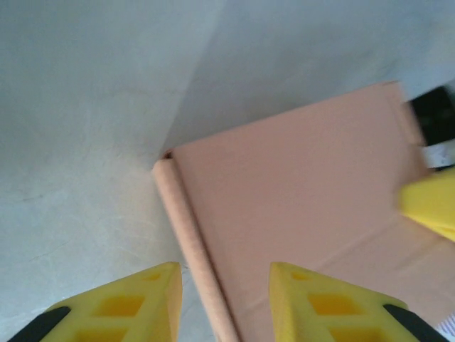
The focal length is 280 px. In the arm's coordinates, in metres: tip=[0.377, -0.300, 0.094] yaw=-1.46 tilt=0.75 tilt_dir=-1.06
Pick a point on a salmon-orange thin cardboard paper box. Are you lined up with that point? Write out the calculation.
Salmon-orange thin cardboard paper box: at (254, 192)
Where the gripper would land if lowered straight down: (134, 219)
Offset right in the picture ≈ 0.037 m
Offset up in the picture ≈ 0.019 m
Picture right, in the arm's axes = (cos(yaw), sin(yaw)) = (cos(-1.46), sin(-1.46)) = (0.111, -0.994)
Picture up, in the arm's axes = (-sin(yaw), cos(yaw)) = (0.994, 0.111)
Move = offset right × picture right + offset up × picture up = 0.037 × (0.111, -0.994) + 0.019 × (0.994, 0.111) = (0.023, -0.035) m
Target = tip + move = (0.377, -0.300) + (0.023, -0.035) = (0.400, -0.335) m
Length of the move = √(0.023² + (-0.035)²) = 0.042 m
Lined up (within 0.02 m)? 0.042 ≥ 0.02, so no
